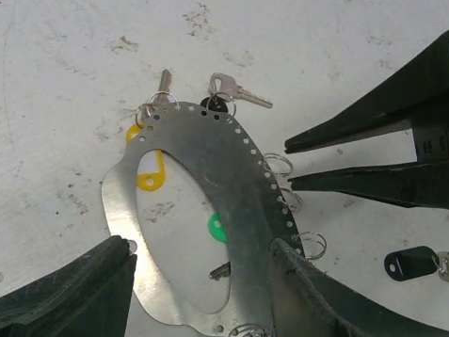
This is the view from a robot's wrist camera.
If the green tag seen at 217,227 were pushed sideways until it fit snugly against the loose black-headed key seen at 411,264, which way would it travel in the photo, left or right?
Right.
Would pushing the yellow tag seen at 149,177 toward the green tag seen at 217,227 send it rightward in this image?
Yes.
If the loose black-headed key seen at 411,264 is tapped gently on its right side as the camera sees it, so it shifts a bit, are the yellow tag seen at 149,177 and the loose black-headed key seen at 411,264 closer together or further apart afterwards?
Closer together.
